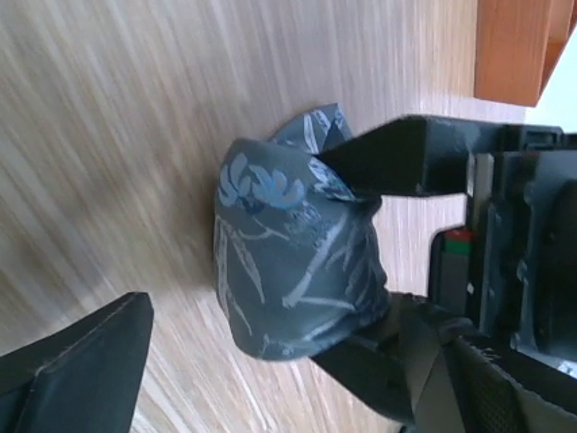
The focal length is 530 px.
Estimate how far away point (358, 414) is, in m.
0.42
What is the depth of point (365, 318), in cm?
16.9
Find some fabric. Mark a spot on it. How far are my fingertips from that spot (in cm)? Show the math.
Where the fingertips would meet: pixel (270, 301), depth: about 14.9 cm
Fabric: pixel (300, 279), depth: about 15.6 cm
Ahead = object depth - fingertip depth = 15.6 - 14.9 = 0.7 cm
Right of the fingertips: about 0.9 cm
Down from the fingertips: about -0.6 cm
Distance = sqrt(ahead^2 + right^2 + down^2) = sqrt(0.7^2 + 0.9^2 + (-0.6)^2) = 1.3 cm
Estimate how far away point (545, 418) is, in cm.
6.9
